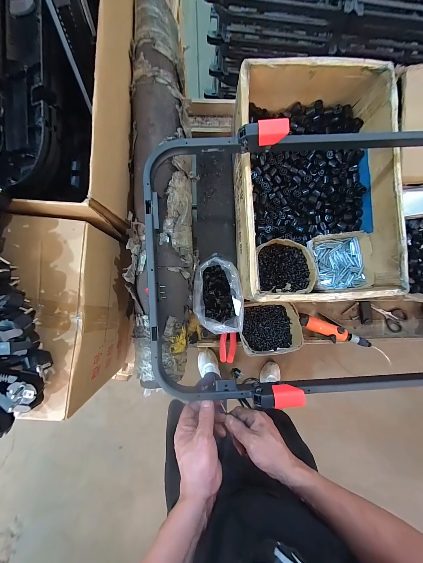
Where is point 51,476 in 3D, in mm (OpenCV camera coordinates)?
(-947, 1158, 1290)

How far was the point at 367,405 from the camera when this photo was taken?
4.934 feet

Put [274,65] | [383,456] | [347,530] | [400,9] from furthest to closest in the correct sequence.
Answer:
[383,456] > [400,9] > [274,65] > [347,530]

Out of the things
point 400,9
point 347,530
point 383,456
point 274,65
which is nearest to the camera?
point 347,530

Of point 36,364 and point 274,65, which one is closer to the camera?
point 36,364

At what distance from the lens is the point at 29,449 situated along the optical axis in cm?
127.2

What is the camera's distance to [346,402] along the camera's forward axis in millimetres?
1592

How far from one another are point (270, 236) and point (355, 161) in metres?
0.31

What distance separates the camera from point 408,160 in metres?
0.57

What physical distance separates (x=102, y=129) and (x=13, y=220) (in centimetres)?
21.9

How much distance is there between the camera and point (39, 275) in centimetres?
37.9

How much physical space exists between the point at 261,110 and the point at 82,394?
0.78m

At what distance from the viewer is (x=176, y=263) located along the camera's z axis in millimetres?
457

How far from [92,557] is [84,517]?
0.696 feet

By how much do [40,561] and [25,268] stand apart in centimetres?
195.5

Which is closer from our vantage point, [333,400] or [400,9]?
[400,9]

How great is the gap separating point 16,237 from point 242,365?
125.0 centimetres

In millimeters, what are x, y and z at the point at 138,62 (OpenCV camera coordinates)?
(-150, -453, 449)

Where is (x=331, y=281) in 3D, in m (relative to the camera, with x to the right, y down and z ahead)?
(0.323, -0.001, 0.584)

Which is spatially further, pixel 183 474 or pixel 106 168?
pixel 106 168

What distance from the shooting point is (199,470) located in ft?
1.09

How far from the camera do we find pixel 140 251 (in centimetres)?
44.4

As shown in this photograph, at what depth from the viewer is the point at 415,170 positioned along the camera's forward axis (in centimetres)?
58.4
